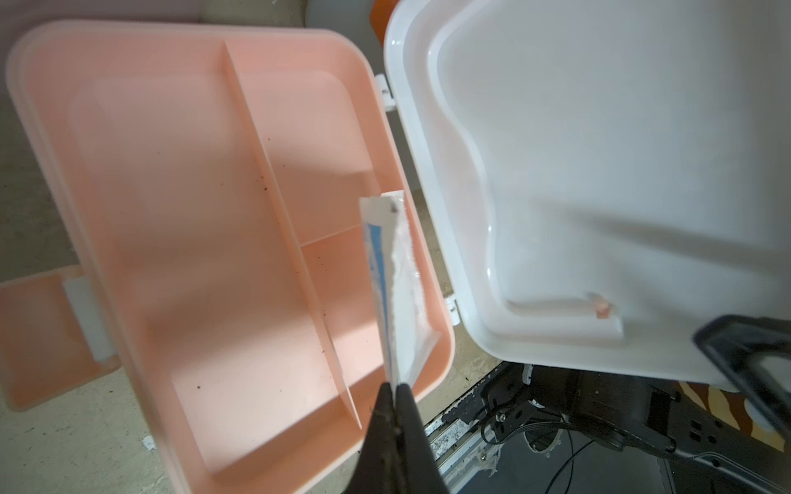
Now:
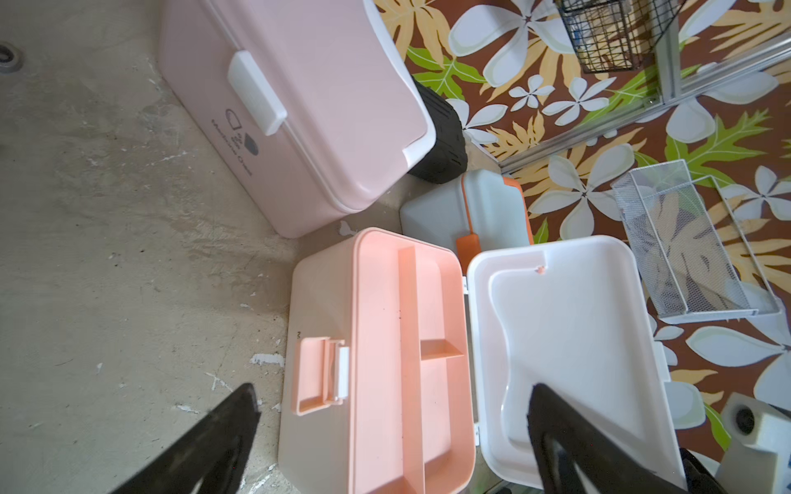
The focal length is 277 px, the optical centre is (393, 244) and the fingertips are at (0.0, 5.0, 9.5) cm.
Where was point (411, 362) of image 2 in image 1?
[294, 252]
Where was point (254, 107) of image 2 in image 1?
out of view
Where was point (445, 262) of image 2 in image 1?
[341, 63]
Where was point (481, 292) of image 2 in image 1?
[418, 86]
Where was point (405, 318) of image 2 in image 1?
[268, 187]
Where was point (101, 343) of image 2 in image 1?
out of view
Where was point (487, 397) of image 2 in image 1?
[463, 251]
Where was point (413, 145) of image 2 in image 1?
out of view
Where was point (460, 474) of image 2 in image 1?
[434, 368]
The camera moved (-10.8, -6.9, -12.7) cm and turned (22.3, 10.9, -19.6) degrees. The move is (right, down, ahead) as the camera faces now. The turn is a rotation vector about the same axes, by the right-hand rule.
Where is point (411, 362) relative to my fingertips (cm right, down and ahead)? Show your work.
Match in image 1: (294, 252)
Lens distortion: small
Without the rotation = (294, 252) rotated by (-22.3, -10.9, 19.6) degrees = (204, 320)
Disparity in x = 204 − 411 = -207 px
Pixels from centre = 204 − 393 = -189 px
Depth = (focal length × move right − pixels from centre × move ahead) ÷ disparity = (277 × (-10.8) − (-189) × (-12.7)) ÷ (-207) = (-2991.6 − 2400.3) ÷ (-207) = -5391.9 ÷ (-207) = 26.0 cm
Right of the camera ≈ 1.7 cm
Down from the camera ≈ 10.4 cm
Offset = (right, down, depth) − fingertips = (1.7, 10.4, 26.0) − (0.0, 5.0, 9.5) = (1.7, 5.4, 16.5) cm
Would closing now pinch that exact spot? no
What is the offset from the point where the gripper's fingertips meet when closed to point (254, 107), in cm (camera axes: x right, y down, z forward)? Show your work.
Match in image 1: out of view, so can't triangulate
Depth ≈ 20.2 cm
Right of the camera ≈ -10.2 cm
Down from the camera ≈ -9.4 cm
Offset = (right, down, depth) − fingertips = (-10.2, -9.4, 20.2) − (0.0, 5.0, 9.5) = (-10.2, -14.4, 10.7) cm
Would closing now pinch that exact spot? no
